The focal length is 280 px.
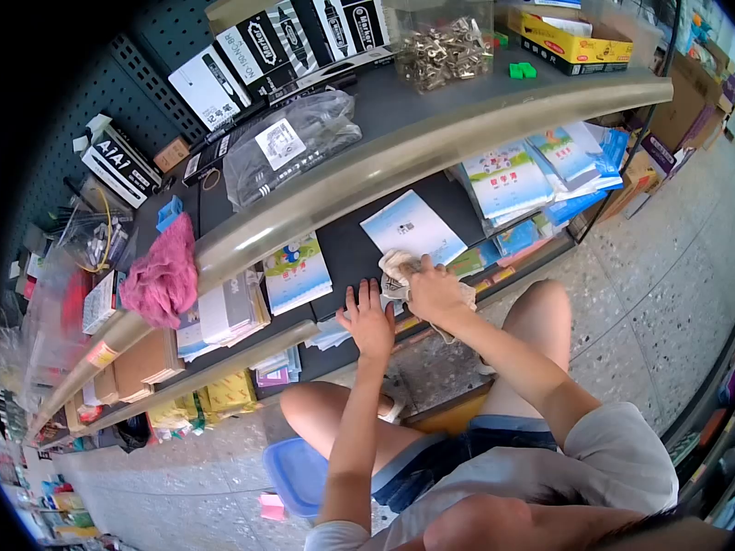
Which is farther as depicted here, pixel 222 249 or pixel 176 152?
pixel 176 152

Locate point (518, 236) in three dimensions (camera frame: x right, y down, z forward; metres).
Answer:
(0.540, -0.142, 0.903)

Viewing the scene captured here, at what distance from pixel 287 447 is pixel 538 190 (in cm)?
120.4

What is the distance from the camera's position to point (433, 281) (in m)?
0.44

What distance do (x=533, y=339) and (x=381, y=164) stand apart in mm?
458

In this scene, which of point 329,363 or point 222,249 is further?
point 329,363

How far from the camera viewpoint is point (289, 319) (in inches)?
22.57

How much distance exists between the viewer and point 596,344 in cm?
88.7

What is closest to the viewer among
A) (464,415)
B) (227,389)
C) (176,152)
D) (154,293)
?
(154,293)

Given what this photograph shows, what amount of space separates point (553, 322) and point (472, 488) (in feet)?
1.18

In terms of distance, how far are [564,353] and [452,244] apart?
1.075ft

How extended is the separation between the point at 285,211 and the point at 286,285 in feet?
1.19

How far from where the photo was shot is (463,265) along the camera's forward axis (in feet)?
3.12

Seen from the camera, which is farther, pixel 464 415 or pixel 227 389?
pixel 227 389

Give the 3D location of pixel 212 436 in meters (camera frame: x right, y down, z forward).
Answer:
(-0.781, 0.789, 1.072)

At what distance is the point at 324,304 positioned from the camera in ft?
1.86

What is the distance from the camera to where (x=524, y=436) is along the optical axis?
420mm

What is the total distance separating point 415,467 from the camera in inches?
17.72

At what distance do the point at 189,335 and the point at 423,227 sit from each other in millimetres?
623

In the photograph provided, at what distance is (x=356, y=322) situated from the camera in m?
0.51

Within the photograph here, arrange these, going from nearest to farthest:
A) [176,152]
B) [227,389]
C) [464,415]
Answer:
[176,152] → [464,415] → [227,389]

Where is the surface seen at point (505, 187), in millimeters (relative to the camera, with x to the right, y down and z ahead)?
(277, -181, 505)

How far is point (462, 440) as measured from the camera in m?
0.48
